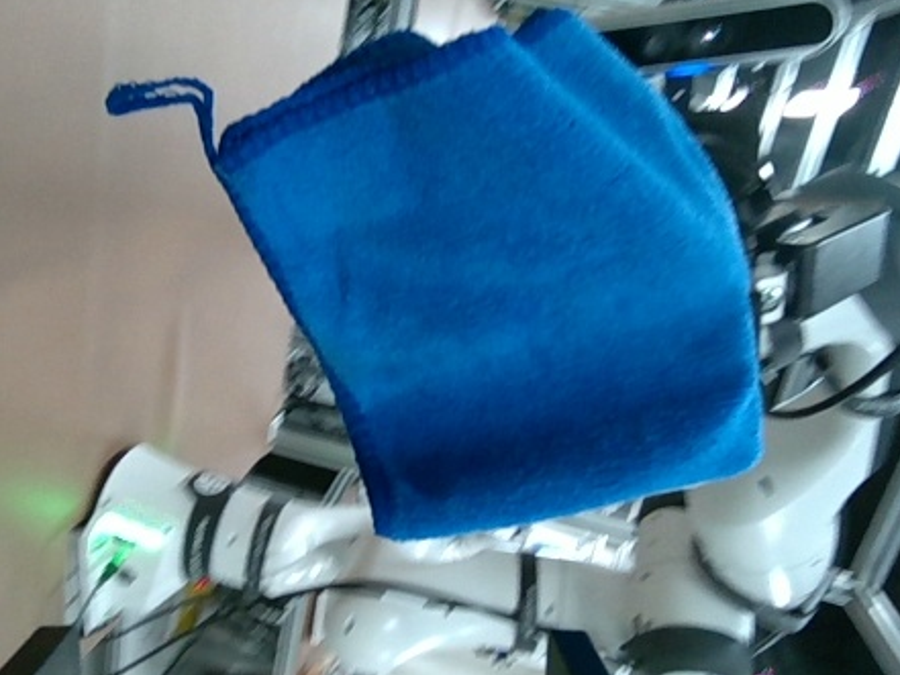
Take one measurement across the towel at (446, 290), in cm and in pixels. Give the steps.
Actual size ≈ 14.1 cm
Opposite edges: (399, 33), (491, 528)
Size in pixels = √((491 − 399)² + (528 − 33)²) = 503 px
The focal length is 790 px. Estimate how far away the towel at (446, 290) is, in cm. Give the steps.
Depth = focal length × actual size ÷ size in pixels = 790 × 14.1 ÷ 503 = 22.1 cm
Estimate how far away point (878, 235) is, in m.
0.446
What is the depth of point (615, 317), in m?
0.220
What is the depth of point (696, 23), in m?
0.338
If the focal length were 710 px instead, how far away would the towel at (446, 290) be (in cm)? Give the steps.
Depth = focal length × actual size ÷ size in pixels = 710 × 14.1 ÷ 503 = 19.9 cm
